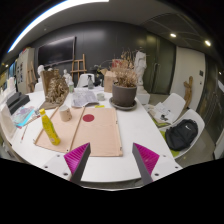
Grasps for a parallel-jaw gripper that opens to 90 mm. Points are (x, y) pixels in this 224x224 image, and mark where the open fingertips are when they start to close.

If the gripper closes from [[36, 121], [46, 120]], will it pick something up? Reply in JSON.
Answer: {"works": false, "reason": "misses"}

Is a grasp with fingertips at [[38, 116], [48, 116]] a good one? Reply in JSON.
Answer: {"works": true}

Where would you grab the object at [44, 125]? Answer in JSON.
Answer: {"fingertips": [[39, 118], [48, 115]]}

